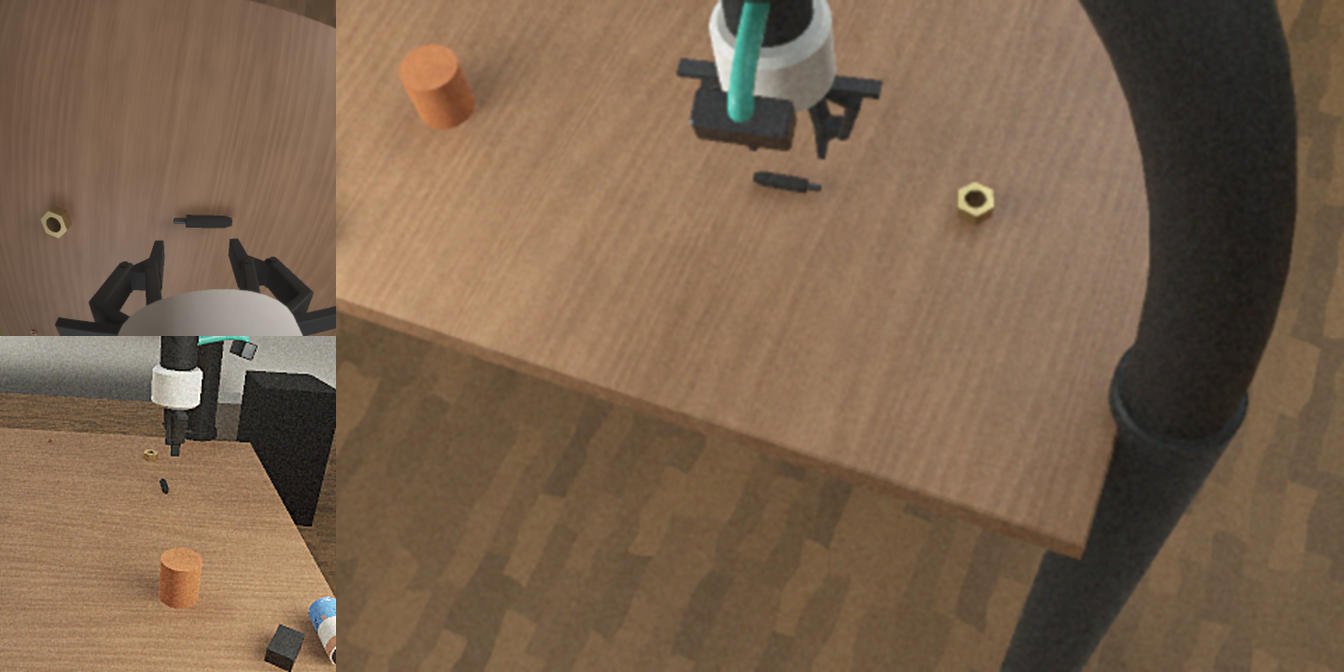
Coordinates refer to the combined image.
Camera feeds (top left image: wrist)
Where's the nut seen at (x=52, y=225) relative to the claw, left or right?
left

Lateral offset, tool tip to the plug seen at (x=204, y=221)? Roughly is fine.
1 cm right

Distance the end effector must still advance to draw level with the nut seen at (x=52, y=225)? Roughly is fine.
7 cm

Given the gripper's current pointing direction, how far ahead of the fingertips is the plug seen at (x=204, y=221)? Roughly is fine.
6 cm

